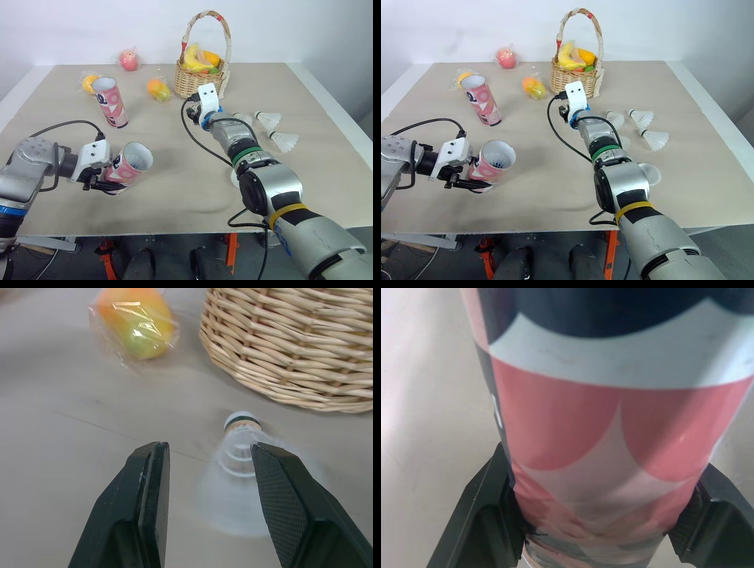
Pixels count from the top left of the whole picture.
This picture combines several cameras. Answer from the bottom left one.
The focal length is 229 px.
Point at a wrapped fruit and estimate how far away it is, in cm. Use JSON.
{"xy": [137, 319], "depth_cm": 20.5}
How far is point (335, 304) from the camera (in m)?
0.138
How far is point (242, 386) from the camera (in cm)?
21.4
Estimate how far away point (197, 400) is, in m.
0.198
